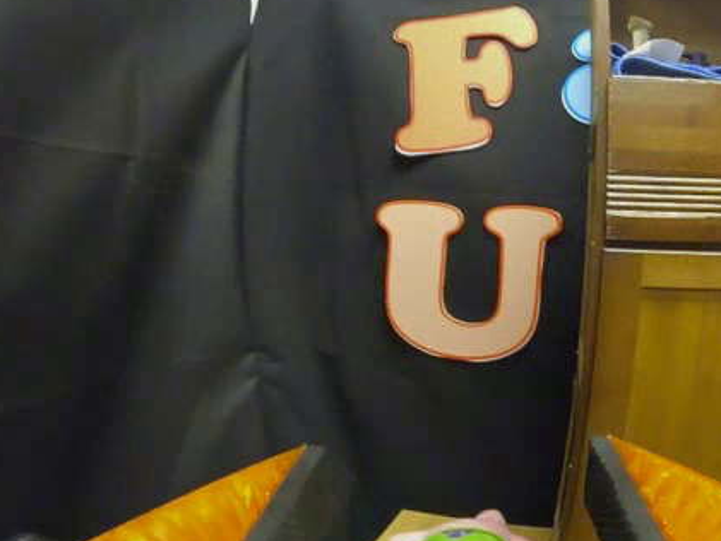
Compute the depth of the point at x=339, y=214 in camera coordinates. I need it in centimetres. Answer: 109.7 cm.
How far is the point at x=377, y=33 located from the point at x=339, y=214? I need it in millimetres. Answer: 439 mm.
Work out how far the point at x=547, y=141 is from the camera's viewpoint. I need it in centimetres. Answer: 91.0 cm.
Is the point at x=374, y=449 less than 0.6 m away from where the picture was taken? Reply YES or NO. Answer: NO.
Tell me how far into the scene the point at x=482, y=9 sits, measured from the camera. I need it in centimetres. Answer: 96.1 cm.
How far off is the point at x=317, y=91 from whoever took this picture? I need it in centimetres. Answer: 109.5 cm.
